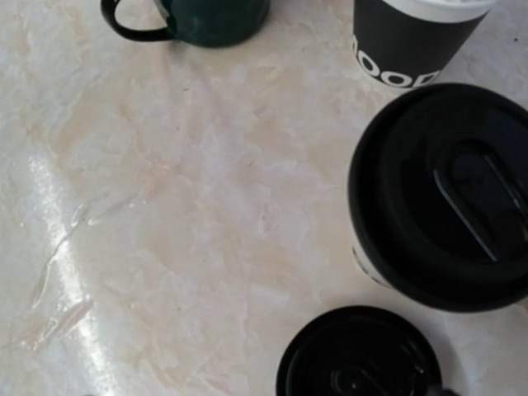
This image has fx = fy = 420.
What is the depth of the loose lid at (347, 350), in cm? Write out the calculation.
Real size ~ 8.1 cm
Opposite edges: (285, 350), (432, 350)
Apparent size = 432 - 285 = 147 px
Depth = focal length * real size / apparent size = 420 * 8.1 / 147 = 23.1 cm
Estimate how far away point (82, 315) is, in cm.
25.5
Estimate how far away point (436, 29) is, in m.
0.193
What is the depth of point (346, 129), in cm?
27.4
